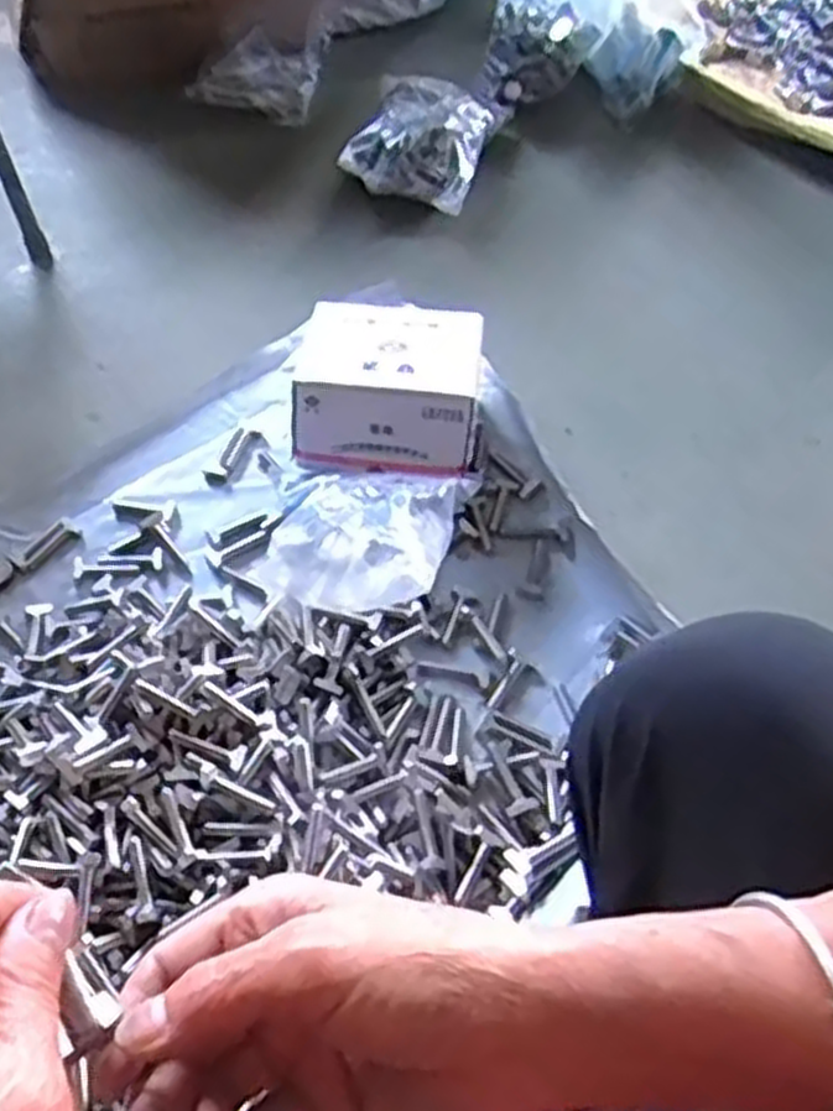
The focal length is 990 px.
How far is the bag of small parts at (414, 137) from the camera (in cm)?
106.4
